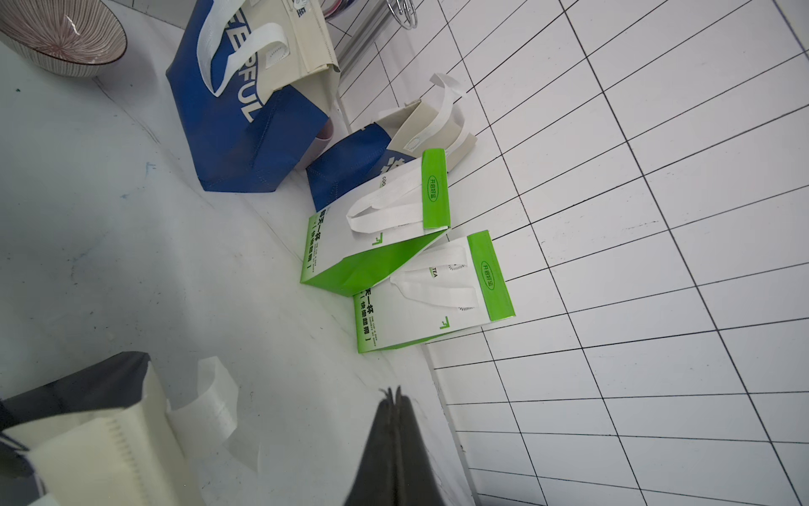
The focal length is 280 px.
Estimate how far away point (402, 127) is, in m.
0.401
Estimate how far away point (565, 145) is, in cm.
46.0
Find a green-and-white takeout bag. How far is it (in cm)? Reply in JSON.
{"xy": [389, 218], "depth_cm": 35.4}
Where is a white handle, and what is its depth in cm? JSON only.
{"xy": [268, 34], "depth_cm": 29.0}
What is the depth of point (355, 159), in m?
0.479
